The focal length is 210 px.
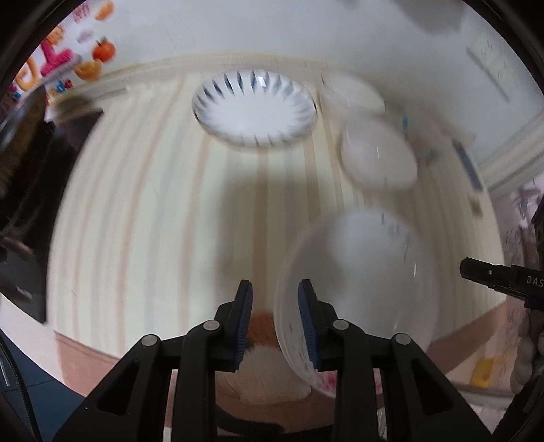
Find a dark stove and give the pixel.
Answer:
(27,211)

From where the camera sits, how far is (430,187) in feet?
1.01

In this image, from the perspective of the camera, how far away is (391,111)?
36.3cm

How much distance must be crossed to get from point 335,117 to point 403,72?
9.43 inches

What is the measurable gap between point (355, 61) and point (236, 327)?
18.64 inches

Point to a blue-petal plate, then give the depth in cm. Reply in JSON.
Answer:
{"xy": [253, 107], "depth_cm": 29.4}

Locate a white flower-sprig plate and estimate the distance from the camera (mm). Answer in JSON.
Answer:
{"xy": [360, 279], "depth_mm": 216}

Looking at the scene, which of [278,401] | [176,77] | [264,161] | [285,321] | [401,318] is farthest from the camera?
[176,77]

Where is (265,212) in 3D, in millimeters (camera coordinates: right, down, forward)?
(-10, -21, 243)

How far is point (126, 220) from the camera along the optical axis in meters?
0.21

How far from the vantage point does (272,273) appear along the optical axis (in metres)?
0.22

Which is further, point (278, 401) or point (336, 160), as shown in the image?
point (336, 160)

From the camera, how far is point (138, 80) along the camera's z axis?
277 millimetres

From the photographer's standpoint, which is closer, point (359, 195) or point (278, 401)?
point (278, 401)

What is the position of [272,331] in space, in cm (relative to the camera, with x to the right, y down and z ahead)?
(-0.2, 10.6, 20.3)

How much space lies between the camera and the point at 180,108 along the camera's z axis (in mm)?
276

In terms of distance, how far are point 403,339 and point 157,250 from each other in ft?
0.78

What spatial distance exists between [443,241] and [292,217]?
28.0cm

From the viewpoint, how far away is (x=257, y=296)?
21.3 cm

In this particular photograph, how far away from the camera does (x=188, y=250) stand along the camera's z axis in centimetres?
21.6
